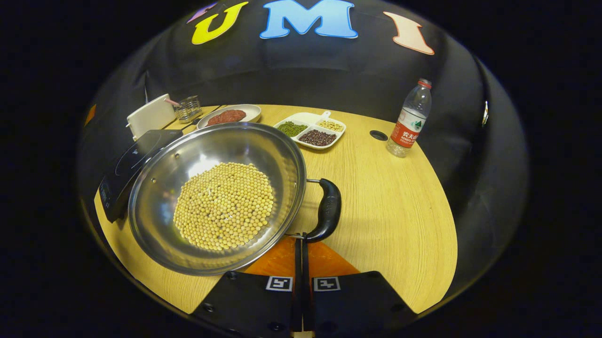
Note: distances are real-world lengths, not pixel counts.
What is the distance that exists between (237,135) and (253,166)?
0.246 feet

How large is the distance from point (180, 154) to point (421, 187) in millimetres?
494

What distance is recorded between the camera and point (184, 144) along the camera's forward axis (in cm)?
22.5

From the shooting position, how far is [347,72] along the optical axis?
1.334 ft

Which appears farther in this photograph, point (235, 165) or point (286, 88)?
point (286, 88)

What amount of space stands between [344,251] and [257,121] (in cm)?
44.7

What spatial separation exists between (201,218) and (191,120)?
515 millimetres

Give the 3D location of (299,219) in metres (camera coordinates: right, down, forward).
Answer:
(-0.004, 0.075, 0.203)

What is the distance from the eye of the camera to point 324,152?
0.323 m

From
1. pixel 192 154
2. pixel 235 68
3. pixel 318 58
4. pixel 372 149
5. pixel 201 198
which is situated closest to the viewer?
pixel 201 198

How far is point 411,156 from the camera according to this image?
32.9cm

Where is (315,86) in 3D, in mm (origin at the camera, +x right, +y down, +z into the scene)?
(48, -364, 476)

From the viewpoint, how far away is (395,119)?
18.98 inches

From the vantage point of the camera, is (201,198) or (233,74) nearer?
(201,198)

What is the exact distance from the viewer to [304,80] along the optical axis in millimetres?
467

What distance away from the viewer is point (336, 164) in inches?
11.58

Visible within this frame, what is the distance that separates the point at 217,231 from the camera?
165mm

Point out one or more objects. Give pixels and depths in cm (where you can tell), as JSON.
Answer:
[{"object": "plate", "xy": [252, 112], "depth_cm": 45.9}, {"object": "cooktop", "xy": [126, 171]}, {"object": "toaster", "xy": [150, 115]}, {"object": "bottle", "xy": [410, 119], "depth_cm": 24.9}, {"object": "small wire basket", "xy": [188, 108]}, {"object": "counter", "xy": [390, 211], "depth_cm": 20.9}]
